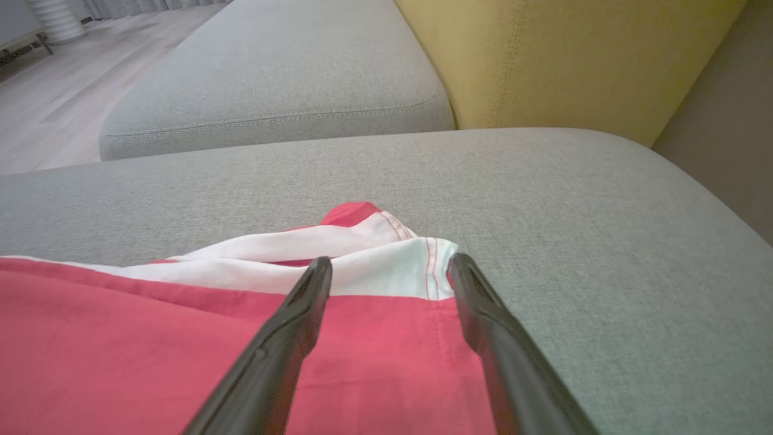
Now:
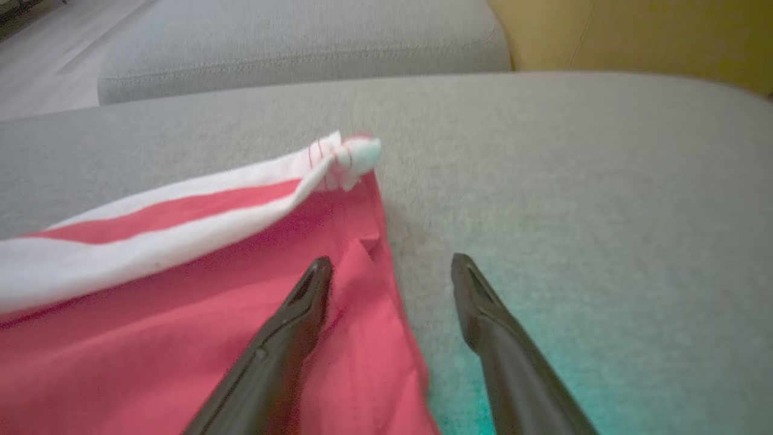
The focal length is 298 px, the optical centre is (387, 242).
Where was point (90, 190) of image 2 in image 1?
[118, 229]
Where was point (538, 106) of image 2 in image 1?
[449, 159]
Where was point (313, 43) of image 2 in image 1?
[288, 107]
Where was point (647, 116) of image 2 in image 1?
[527, 163]
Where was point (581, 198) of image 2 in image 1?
[466, 223]
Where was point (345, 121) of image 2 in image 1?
[310, 174]
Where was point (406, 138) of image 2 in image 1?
[352, 186]
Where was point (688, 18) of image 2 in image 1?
[578, 82]
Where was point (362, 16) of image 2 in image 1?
[329, 85]
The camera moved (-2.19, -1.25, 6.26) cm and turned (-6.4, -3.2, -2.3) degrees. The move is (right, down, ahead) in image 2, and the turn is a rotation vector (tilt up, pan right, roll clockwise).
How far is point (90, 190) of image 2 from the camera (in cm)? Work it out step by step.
In image 1: (118, 229)
Lens distortion: too large to triangulate
Depth by eye ≈ 14.8 cm
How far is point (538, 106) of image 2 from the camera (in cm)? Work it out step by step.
In image 1: (449, 159)
Lens distortion: small
Without the rotation = (449, 159) rotated by (6.4, 3.2, 2.3) degrees = (474, 123)
Disparity in x = 474 - 538 = -64 px
Pixels from centre = 474 - 387 = 87 px
Depth = (focal length · move right - pixels from centre · move ahead) / disparity = (298 · (-2.19) - 87 · 6.26) / (-64) = (-652.62 - 544.62) / (-64) = -1197.24 / (-64) = 18.7 cm
